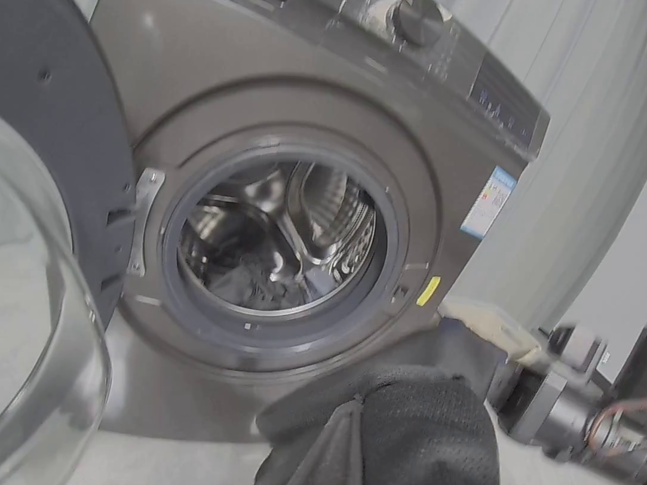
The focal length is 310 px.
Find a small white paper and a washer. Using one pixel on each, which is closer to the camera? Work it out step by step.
Small white paper: pixel (500, 183), depth ≈ 45.8 cm
Washer: pixel (333, 145), depth ≈ 34.7 cm
Depths: 34.7 < 45.8
Closer to the camera: washer
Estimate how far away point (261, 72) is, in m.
0.27
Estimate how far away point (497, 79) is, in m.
0.37
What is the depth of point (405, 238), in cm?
45.3
